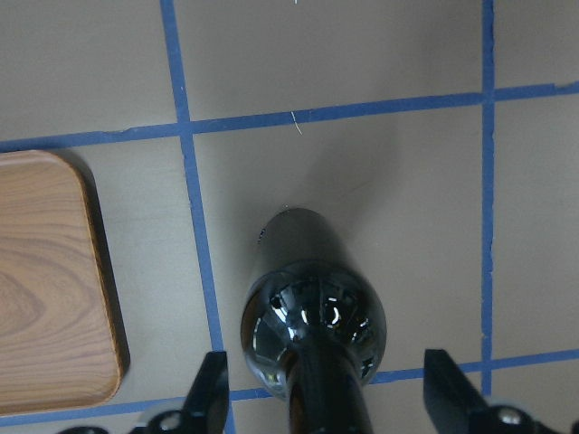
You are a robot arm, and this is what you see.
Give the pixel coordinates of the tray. [45, 289]
